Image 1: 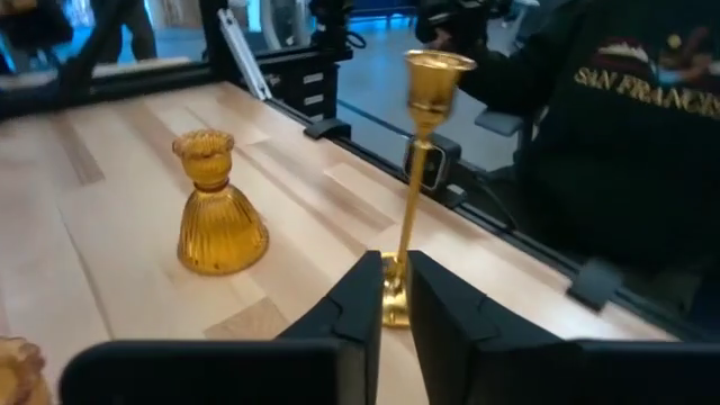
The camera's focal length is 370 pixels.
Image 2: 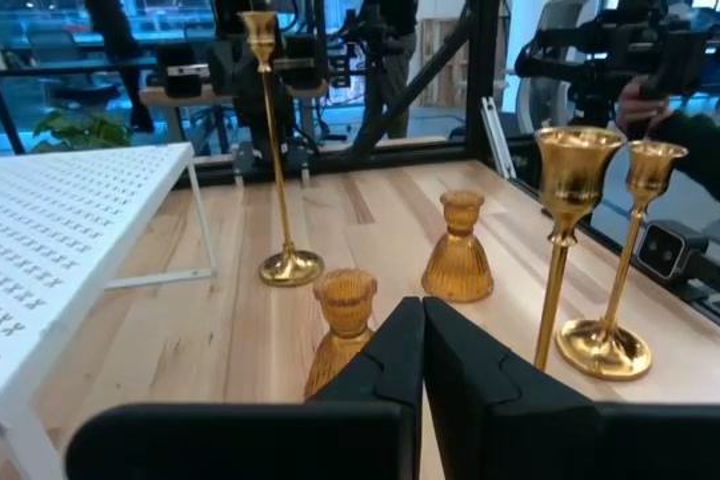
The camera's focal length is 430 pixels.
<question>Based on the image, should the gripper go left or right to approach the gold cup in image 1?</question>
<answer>left</answer>
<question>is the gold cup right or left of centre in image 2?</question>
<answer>right</answer>
